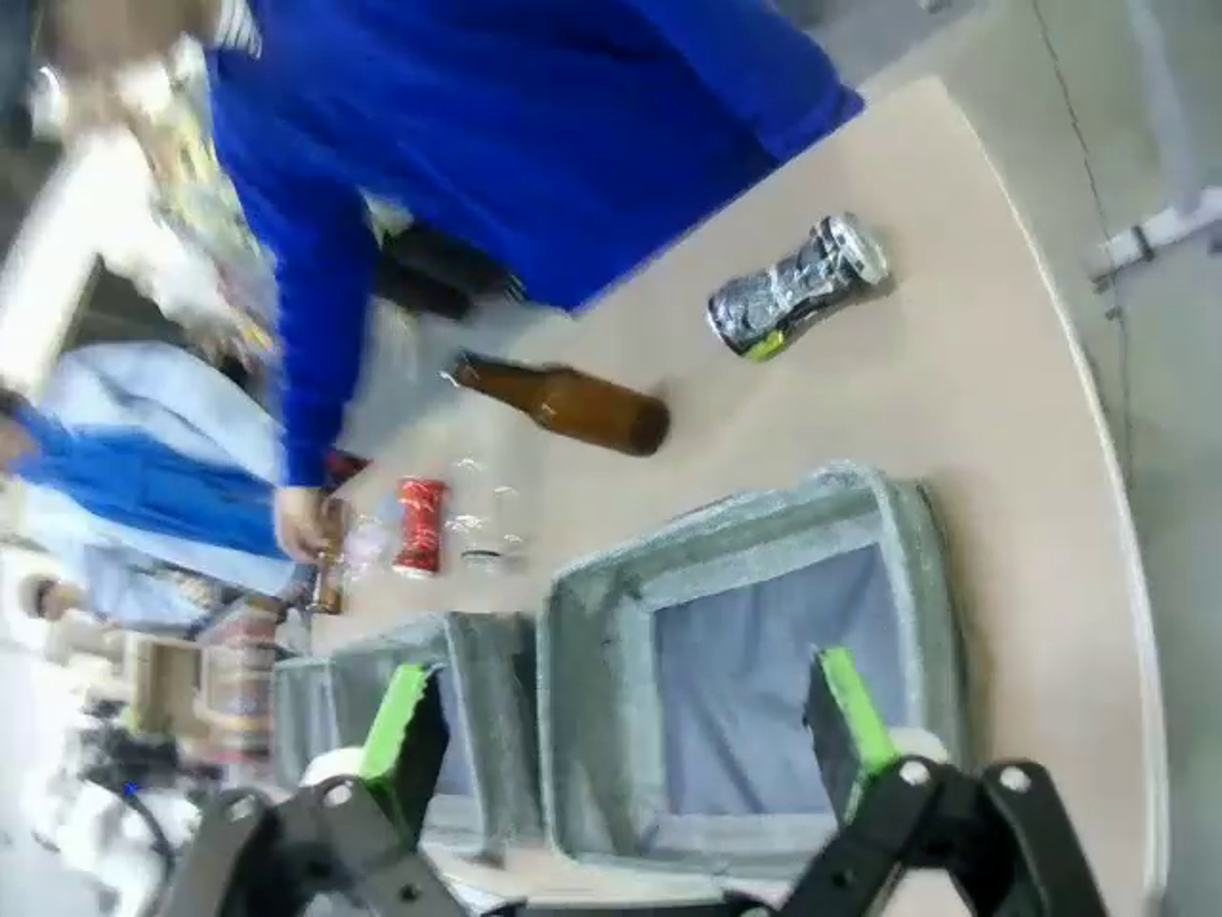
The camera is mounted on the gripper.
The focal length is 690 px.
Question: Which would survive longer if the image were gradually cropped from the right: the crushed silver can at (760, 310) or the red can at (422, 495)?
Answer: the red can

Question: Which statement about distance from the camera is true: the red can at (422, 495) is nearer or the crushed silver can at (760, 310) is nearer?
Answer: the crushed silver can is nearer

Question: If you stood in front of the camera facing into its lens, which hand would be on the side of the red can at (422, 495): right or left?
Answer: right

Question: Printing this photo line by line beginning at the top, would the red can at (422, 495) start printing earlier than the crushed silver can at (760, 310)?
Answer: no

